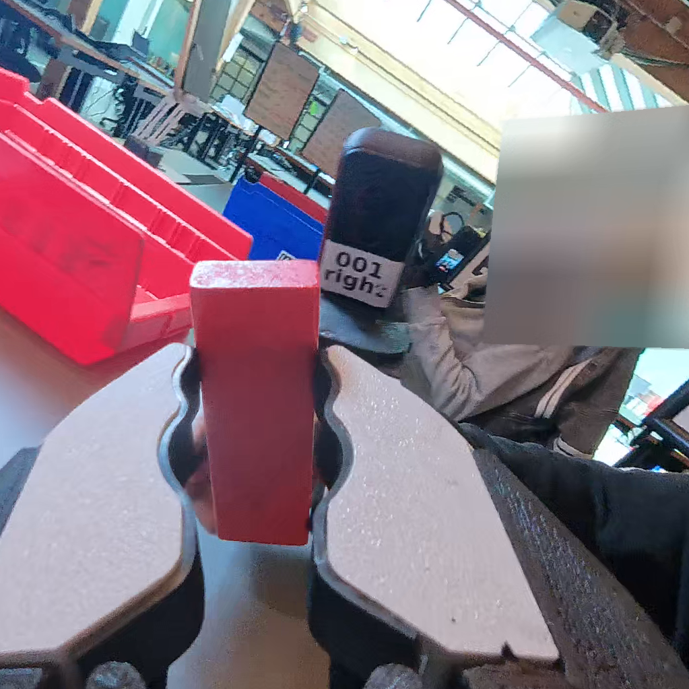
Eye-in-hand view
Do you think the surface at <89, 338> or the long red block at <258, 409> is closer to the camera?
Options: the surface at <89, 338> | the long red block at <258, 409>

the long red block at <258, 409>

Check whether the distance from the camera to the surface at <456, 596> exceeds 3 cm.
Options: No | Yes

Yes

